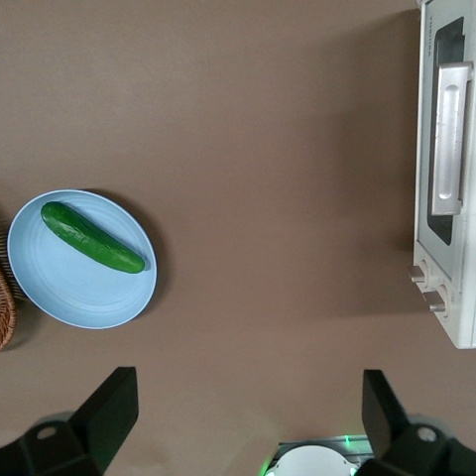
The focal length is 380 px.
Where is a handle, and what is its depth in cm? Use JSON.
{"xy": [453, 74], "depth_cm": 31.9}
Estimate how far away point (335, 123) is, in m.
0.518
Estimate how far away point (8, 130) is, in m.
0.533
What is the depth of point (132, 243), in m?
0.575
